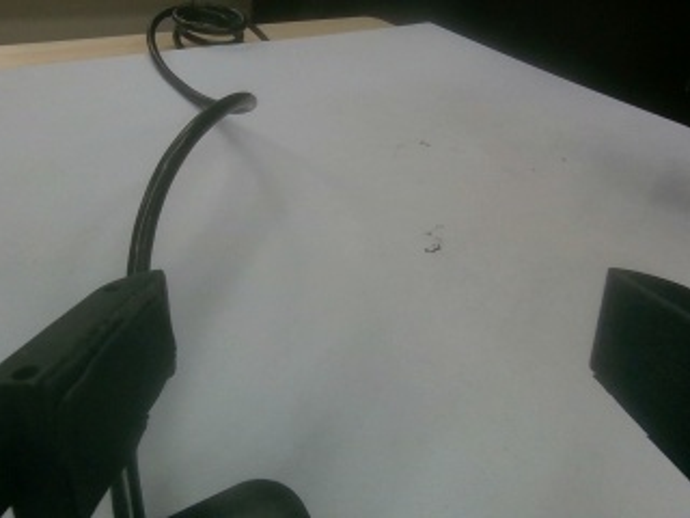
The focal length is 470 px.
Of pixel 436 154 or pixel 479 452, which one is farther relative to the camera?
pixel 436 154

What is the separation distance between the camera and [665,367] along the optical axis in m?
0.08

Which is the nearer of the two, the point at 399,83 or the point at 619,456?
the point at 619,456

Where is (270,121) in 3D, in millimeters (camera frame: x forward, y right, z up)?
(343, -55, 101)

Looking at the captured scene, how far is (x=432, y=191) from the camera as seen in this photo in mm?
314

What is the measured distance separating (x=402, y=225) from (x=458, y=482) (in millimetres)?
149

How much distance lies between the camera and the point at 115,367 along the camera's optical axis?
0.07m

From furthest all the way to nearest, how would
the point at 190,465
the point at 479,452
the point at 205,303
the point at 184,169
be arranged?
1. the point at 184,169
2. the point at 205,303
3. the point at 479,452
4. the point at 190,465

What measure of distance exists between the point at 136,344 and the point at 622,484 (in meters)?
0.19

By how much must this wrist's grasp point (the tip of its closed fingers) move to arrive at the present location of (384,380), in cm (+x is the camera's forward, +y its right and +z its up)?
(8.0, 0.9, -4.3)

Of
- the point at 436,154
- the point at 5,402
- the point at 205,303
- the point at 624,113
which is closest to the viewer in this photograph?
the point at 5,402

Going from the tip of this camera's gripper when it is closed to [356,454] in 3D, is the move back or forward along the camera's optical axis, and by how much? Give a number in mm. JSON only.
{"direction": "forward", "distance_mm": 53}

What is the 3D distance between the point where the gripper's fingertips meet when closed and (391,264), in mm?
137

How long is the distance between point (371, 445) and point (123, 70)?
1.120ft

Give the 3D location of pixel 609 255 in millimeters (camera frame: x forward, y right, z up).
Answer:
(298, 167, 2)

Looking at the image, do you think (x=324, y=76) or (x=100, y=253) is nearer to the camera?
(x=100, y=253)

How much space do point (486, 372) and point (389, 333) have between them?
0.150ft

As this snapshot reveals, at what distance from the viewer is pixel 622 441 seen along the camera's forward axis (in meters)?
0.19

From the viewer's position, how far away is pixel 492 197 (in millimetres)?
324

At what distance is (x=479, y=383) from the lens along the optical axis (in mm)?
202

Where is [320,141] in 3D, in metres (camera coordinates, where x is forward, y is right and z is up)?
(0.335, -0.018, 0.084)

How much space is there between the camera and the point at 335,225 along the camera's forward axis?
265 millimetres

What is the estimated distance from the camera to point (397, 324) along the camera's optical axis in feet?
0.71

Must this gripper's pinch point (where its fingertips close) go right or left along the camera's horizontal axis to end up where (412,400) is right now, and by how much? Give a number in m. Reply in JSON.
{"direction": "right", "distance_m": 0.020}

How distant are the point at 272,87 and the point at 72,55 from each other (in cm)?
17.1

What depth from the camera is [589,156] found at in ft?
1.36

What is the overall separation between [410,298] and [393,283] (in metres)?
0.01
